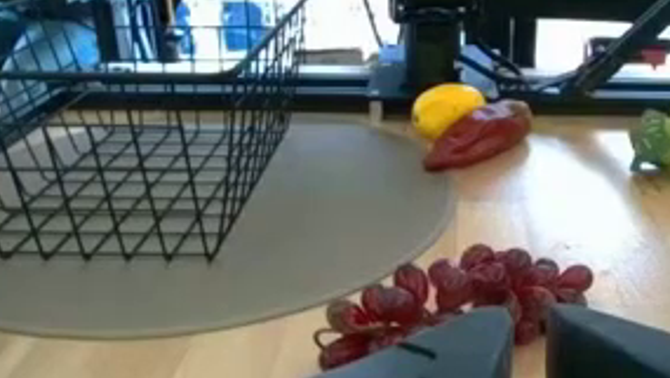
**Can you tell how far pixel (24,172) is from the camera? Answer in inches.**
25.8 in.

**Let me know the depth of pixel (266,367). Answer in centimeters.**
39.3 cm.

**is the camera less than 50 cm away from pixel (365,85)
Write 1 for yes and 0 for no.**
0

